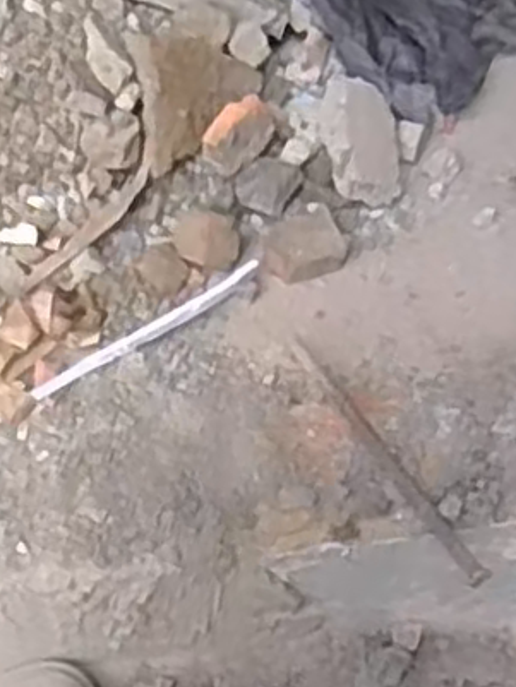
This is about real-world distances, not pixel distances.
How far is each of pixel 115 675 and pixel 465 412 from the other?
46.0cm

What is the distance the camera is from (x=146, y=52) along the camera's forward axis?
1.09 metres

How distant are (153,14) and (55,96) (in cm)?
14.4

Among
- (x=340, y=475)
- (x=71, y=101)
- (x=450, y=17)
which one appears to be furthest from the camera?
(x=450, y=17)

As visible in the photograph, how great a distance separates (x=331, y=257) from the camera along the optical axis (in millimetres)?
1121

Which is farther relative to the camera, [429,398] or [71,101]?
[71,101]

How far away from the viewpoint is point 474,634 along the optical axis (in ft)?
3.77

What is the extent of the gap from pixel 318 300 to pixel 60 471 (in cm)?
32.5

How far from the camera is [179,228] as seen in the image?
3.692ft

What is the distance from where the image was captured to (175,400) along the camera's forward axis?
3.312ft

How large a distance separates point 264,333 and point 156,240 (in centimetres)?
15.0

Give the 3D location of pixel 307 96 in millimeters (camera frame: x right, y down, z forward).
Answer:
(54, -268, 1203)

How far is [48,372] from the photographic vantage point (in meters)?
1.00

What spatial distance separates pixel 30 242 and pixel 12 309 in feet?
0.28

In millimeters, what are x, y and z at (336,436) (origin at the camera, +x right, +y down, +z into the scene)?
(70, 83, 965)

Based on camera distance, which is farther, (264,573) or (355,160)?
(355,160)

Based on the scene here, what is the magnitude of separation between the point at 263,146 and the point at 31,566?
0.50 meters

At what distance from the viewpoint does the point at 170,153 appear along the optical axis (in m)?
1.11

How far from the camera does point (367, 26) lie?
1.21 meters

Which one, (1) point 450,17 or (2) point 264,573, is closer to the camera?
(2) point 264,573

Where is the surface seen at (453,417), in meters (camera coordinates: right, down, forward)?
(0.167, 0.064, 0.935)

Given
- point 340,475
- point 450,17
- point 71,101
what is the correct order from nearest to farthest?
point 340,475
point 71,101
point 450,17

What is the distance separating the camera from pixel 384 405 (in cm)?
99.6
